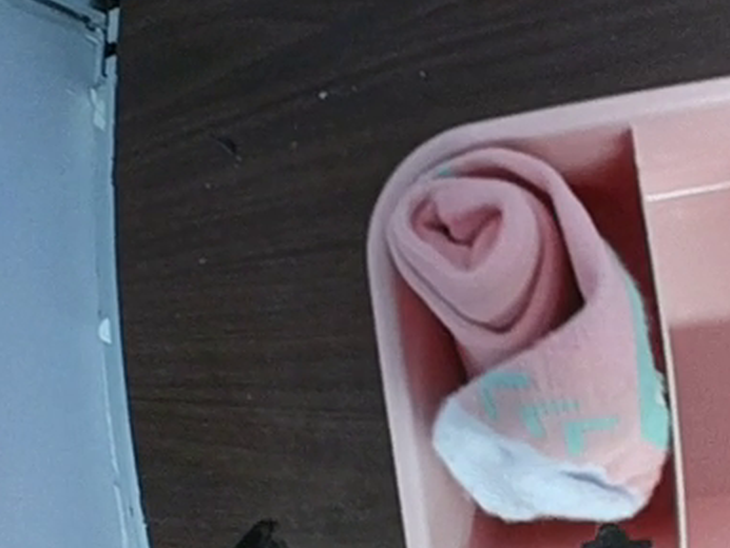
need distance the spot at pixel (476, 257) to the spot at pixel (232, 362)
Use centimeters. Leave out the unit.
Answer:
16.5
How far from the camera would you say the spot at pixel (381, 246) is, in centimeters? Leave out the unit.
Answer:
14.7
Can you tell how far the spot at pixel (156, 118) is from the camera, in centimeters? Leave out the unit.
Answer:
28.7
